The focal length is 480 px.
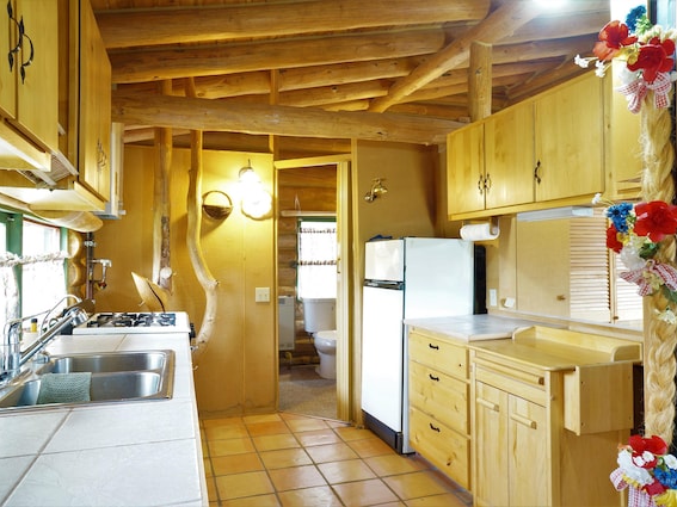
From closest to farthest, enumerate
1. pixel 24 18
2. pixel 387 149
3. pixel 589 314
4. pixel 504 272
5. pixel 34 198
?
pixel 24 18, pixel 34 198, pixel 589 314, pixel 504 272, pixel 387 149

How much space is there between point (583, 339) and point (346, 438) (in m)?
1.90

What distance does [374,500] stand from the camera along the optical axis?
8.85ft

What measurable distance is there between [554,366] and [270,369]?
268 centimetres

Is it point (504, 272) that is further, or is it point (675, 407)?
point (504, 272)

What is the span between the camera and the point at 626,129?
1497 millimetres

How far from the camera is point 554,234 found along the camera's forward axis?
291cm

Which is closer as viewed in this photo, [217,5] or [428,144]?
[217,5]

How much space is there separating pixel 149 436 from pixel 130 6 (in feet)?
8.24

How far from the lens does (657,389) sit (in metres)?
1.25

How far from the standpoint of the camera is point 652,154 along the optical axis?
1.26m

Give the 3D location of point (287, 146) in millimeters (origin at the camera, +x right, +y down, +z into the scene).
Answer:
(-537, -1126, 5050)

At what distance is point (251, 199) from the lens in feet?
13.5

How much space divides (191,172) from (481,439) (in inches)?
112

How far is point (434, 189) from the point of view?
4.12 m

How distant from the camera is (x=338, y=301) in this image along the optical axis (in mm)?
4121

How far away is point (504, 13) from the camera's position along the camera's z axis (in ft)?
9.72

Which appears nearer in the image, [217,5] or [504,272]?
[217,5]

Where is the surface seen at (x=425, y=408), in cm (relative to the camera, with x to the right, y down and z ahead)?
(55, 99, 306)

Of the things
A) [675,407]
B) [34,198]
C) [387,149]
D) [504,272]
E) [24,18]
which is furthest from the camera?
[387,149]

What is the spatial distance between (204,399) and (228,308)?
2.55 ft

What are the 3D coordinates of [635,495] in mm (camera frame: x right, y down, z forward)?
(776, 632, 1252)

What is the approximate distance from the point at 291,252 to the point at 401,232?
6.94 ft
